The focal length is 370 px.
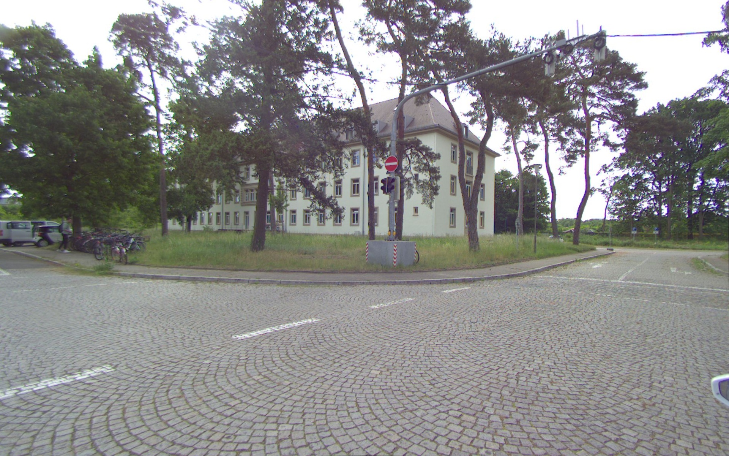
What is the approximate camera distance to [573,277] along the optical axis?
485 inches

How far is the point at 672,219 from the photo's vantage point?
7260 cm

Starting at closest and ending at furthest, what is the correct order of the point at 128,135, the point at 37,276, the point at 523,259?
the point at 37,276, the point at 523,259, the point at 128,135

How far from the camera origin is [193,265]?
13288 millimetres

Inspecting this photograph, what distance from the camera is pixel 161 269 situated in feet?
40.7

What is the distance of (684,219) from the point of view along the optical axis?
7644 cm

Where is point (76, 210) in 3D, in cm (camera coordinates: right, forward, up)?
(-1767, 2274, 117)

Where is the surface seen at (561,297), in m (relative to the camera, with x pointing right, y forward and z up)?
(4.32, 8.31, -1.43)

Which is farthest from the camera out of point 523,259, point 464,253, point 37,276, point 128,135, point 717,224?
point 717,224

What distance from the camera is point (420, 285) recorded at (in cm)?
1012

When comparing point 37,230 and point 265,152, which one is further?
point 37,230

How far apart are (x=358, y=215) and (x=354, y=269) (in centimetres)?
3283

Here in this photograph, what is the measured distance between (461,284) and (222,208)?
2441 inches

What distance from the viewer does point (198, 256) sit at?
46.8 ft

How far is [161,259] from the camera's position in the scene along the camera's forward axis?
1446cm

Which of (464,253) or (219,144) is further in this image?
(464,253)

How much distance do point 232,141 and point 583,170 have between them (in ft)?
112

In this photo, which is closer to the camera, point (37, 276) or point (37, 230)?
point (37, 276)

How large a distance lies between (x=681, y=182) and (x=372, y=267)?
94015 millimetres

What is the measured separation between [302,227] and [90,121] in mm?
32351

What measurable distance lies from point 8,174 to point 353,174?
31.8m

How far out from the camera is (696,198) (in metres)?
72.7

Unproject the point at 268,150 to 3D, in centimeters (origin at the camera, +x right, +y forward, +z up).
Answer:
(-362, 1365, 280)
